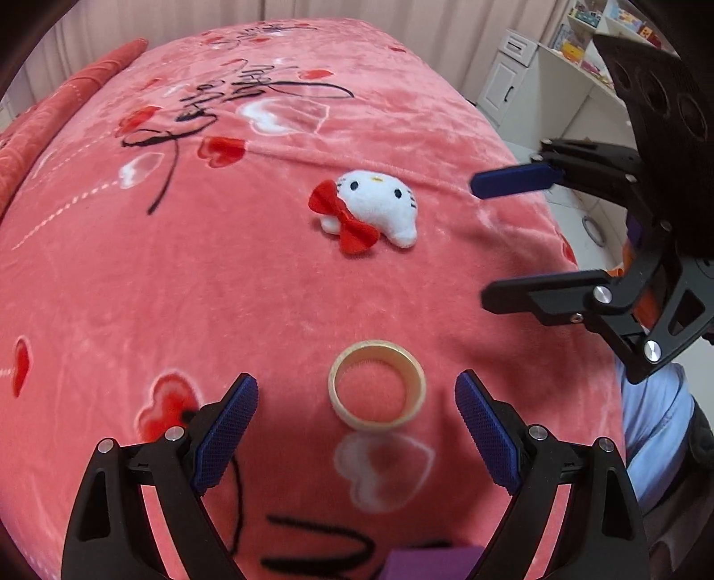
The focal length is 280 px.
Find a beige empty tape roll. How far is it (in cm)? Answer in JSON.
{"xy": [377, 386], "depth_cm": 13.6}
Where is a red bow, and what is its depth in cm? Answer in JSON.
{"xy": [359, 236], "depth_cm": 15.8}
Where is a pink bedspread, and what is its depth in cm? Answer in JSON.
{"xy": [178, 277], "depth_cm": 14.8}
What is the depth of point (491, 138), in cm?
27.1
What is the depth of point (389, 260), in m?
0.166
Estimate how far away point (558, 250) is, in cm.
20.3
